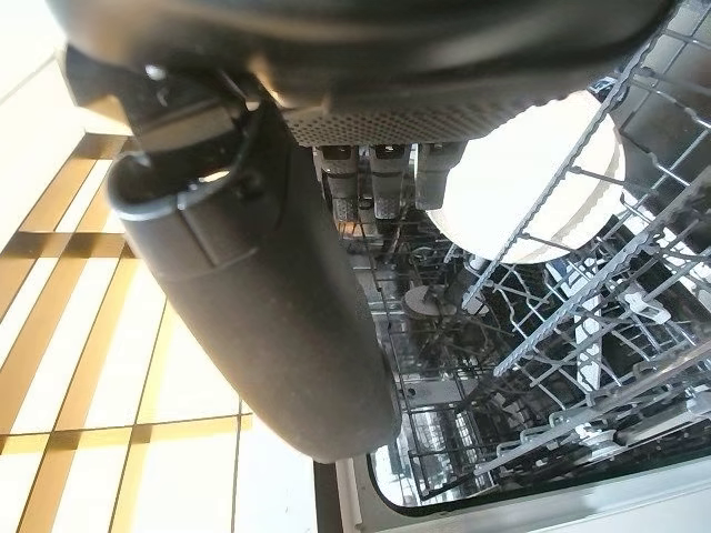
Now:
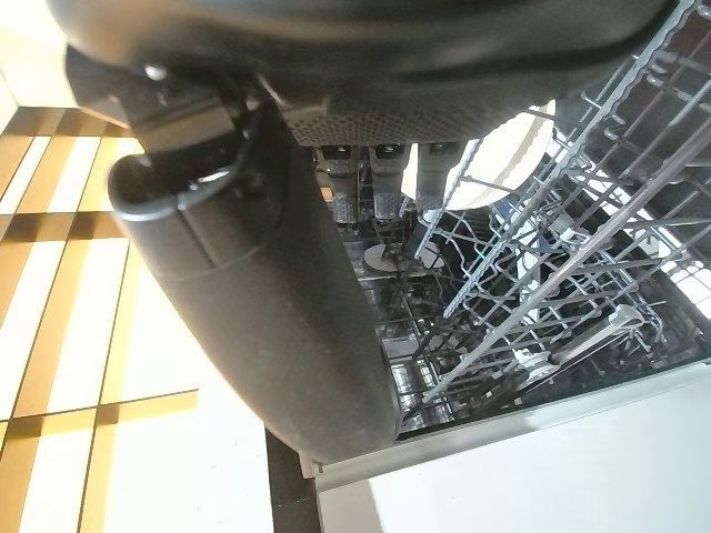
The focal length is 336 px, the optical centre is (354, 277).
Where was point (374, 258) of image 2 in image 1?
[416, 301]
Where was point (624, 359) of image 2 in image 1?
[689, 433]
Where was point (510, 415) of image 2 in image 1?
[566, 492]
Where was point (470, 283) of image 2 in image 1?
[526, 346]
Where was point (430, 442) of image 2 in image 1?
[480, 518]
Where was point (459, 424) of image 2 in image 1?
[510, 498]
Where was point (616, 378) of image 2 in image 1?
[681, 457]
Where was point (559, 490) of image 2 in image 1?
out of view
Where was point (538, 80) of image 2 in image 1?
on the gripper
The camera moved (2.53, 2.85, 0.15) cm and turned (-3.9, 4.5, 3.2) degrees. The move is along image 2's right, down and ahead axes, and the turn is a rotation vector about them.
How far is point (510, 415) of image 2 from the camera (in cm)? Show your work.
In image 1: (566, 492)
Lens distortion: small
With the camera's turn undone = (566, 492) rotated by (3.9, -4.5, -3.2) degrees = (534, 442)
Shift in y = 442 - 415 = 27 px
Pixels from centre = 442 - 277 = 165 px
Depth = (focal length * move down - pixels from centre * move ahead) / shift = (336 * 2.85 - 165 * 0.15) / 27 = (957.6 - 24.75) / 27 = 932.85 / 27 = 34.6 cm
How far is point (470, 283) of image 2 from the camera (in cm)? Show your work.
In image 1: (526, 346)
Lens distortion: small
With the camera's turn undone = (526, 346) rotated by (3.9, -4.5, -3.2) degrees = (495, 312)
Shift in y = 312 - 283 = 29 px
Pixels from centre = 312 - 277 = 35 px
Depth = (focal length * move down - pixels from centre * move ahead) / shift = (336 * 2.85 - 35 * 0.15) / 29 = (957.6 - 5.25) / 29 = 952.35 / 29 = 32.8 cm
